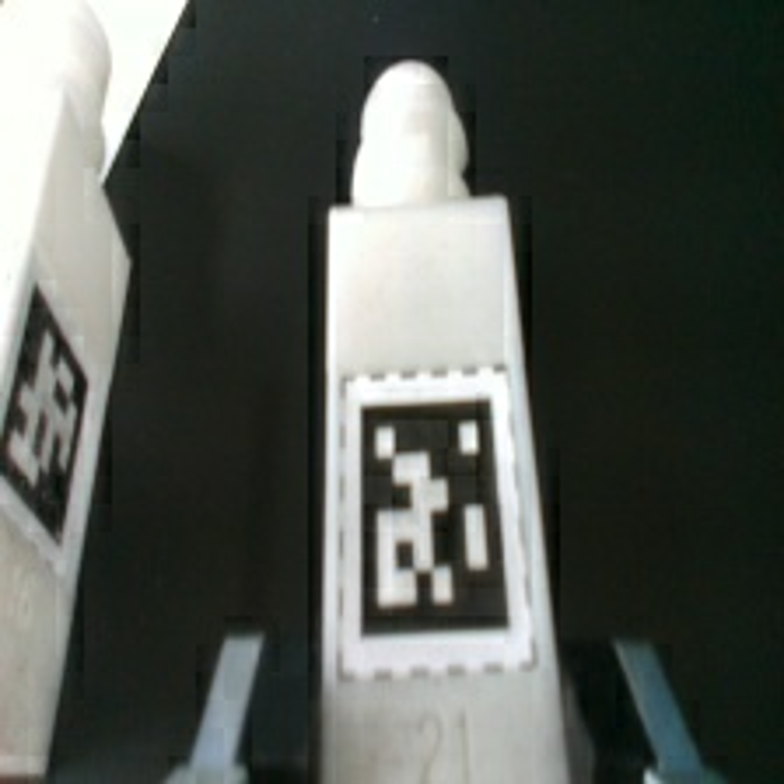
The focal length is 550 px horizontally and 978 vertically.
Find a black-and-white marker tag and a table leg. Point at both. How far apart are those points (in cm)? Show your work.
Black-and-white marker tag: at (428, 519), depth: about 7.7 cm
Table leg: at (428, 351), depth: about 8.5 cm
Difference in the image plane: about 1.3 cm
Depth difference = 8.5 - 7.7 = 0.8 cm
Straight-line distance = sqrt(difference in the image plane^2 + depth difference^2) = sqrt(1.3^2 + 0.8^2) = 1.5 cm
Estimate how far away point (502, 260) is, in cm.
9.1
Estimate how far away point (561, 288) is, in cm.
12.3
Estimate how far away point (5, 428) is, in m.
0.081
